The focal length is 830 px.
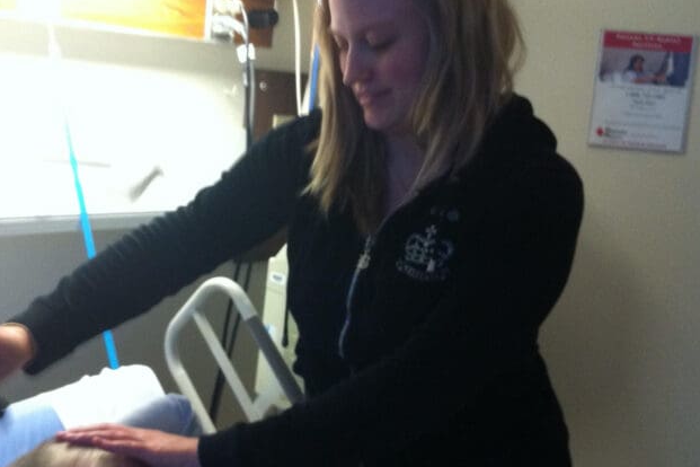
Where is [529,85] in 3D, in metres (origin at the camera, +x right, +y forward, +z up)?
(0.33, 1.59, 0.28)

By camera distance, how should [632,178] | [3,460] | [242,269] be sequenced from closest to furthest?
[3,460]
[632,178]
[242,269]

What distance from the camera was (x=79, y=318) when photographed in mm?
1071

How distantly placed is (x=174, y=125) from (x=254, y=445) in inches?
44.2

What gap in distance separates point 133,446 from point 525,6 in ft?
3.52

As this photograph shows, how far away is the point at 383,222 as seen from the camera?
107cm

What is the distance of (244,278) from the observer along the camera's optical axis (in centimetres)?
208

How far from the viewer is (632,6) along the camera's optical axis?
1487 mm

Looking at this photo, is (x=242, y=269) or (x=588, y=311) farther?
(x=242, y=269)

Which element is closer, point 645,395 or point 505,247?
point 505,247

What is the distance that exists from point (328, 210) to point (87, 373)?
2.95ft

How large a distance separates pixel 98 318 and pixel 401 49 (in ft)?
1.72

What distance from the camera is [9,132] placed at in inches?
61.3

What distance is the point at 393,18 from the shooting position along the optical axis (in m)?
1.02

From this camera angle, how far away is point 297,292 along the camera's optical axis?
1171 mm

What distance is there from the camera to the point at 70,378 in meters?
1.76

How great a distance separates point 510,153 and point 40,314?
63 cm

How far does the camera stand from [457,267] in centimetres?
98

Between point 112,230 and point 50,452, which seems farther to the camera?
point 112,230

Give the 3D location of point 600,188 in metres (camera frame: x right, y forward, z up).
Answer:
(0.45, 1.56, 0.08)

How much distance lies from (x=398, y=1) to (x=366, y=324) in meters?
0.40

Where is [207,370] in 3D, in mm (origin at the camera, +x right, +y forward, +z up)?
(-353, 2049, -340)

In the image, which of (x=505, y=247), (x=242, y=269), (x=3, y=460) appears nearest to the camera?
(x=505, y=247)
